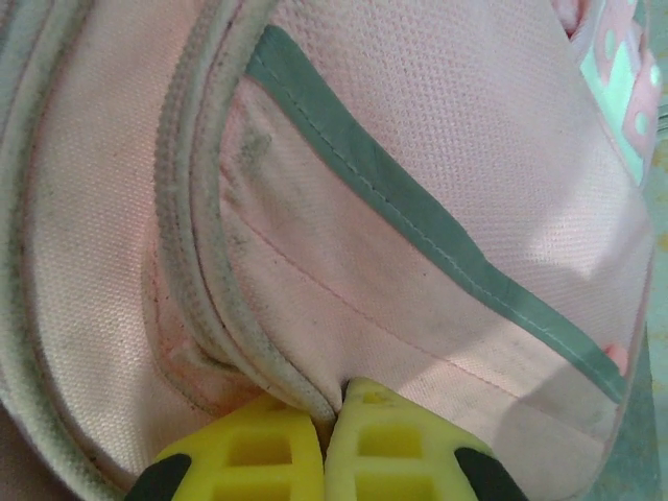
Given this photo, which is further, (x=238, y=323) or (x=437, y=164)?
(x=437, y=164)

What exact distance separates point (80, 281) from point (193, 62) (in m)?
0.042

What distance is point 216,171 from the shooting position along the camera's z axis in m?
0.070

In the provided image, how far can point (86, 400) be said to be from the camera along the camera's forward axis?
73mm

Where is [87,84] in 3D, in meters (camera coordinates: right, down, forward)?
(-0.041, -0.028, 0.068)

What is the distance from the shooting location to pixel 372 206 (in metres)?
0.087

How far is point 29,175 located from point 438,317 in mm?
90

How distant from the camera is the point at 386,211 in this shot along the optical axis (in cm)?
8.9

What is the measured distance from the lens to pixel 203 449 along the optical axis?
6.4cm

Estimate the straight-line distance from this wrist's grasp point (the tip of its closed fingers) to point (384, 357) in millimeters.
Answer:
16

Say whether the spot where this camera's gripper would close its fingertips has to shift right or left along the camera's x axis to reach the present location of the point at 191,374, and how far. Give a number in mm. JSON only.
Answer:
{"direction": "left", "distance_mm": 28}

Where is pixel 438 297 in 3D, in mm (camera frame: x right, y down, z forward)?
(27, 11, 101)

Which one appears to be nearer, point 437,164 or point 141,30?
point 141,30

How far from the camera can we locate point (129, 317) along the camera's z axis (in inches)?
2.92

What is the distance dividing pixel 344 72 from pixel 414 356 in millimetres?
68

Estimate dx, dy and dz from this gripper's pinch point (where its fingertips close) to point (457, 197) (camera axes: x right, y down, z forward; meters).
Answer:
(0.030, -0.048, 0.005)

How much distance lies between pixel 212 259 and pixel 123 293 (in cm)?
1.8

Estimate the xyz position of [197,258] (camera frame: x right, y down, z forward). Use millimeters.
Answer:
(-23, 1, 71)

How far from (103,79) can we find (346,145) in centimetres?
4.4

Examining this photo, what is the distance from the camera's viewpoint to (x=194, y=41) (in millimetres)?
69

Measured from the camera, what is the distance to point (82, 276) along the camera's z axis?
2.80 inches

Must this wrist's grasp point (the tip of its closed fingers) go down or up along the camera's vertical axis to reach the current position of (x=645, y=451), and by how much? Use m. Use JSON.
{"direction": "down", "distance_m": 0.205}

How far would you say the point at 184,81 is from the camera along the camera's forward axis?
69 mm

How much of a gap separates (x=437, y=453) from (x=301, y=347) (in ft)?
0.099
